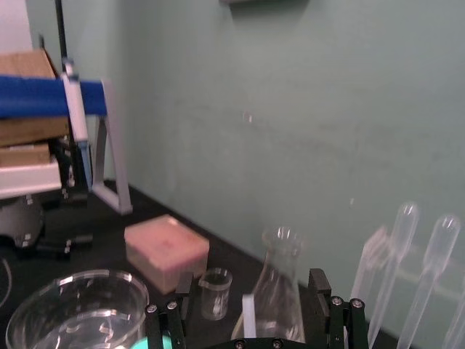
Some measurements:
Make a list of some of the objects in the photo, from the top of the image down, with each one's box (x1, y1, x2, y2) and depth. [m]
cardboard box: [0, 49, 69, 147], 1.482 m
cardboard box: [0, 144, 50, 168], 1.498 m
white micropipette: [368, 203, 419, 349], 0.198 m
pink plastic box: [124, 214, 209, 294], 0.421 m
white micropipette: [397, 215, 460, 349], 0.182 m
glass erlenmeyer flask: [232, 227, 304, 342], 0.286 m
small glass beaker: [198, 268, 232, 321], 0.384 m
round glass dish: [6, 270, 149, 349], 0.267 m
white plastic strip: [242, 294, 256, 338], 0.165 m

